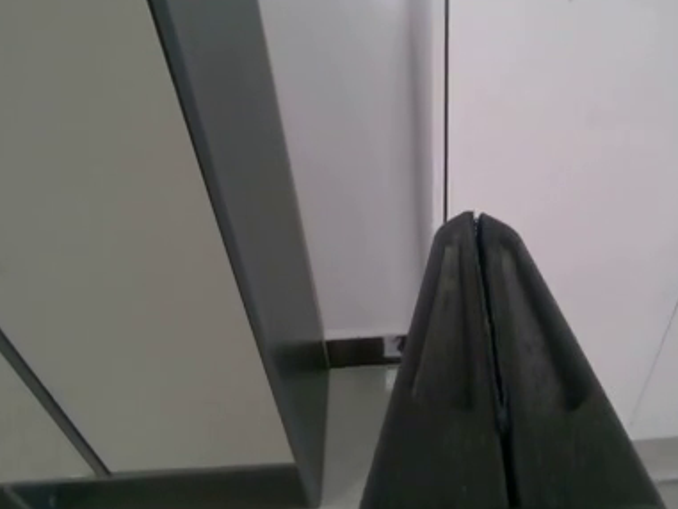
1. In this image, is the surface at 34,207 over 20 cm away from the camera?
yes
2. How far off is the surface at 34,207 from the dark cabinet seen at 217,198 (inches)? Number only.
6
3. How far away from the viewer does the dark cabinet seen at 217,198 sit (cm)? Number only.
49
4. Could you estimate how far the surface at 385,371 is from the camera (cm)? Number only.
101
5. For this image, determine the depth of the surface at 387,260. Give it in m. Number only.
0.88
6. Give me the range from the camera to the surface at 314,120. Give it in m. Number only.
0.73
